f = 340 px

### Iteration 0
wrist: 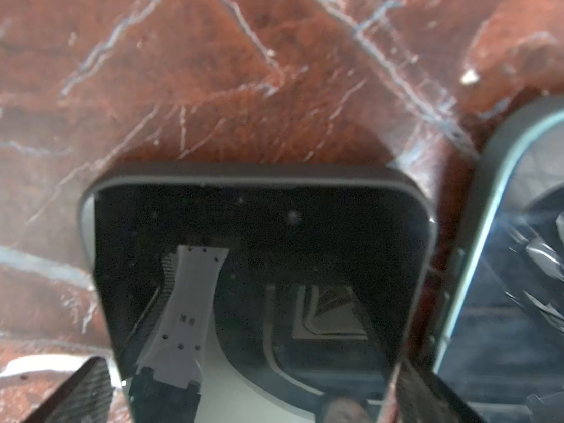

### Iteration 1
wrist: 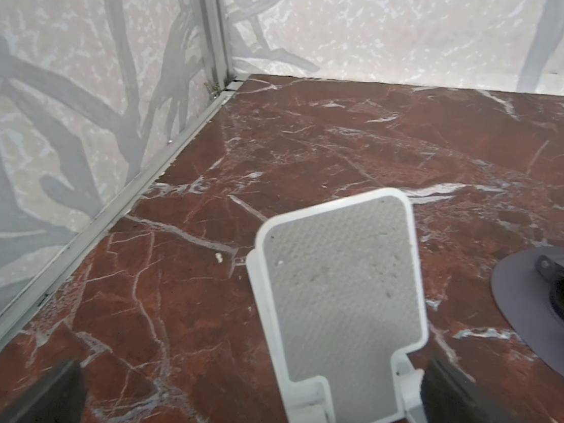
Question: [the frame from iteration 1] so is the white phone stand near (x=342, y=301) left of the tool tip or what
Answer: nope

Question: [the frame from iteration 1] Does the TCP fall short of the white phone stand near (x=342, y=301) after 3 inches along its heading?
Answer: nope

